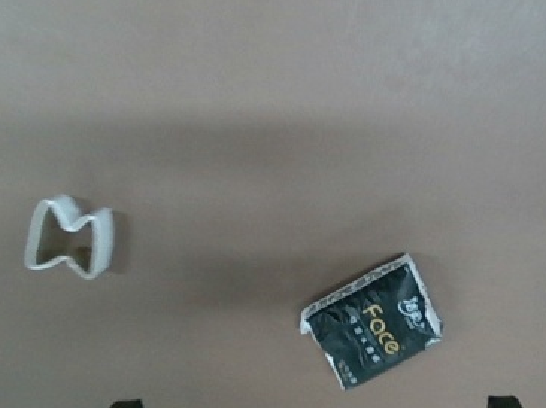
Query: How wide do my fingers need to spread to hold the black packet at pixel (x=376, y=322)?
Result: Around 7.2 centimetres, I'd say.
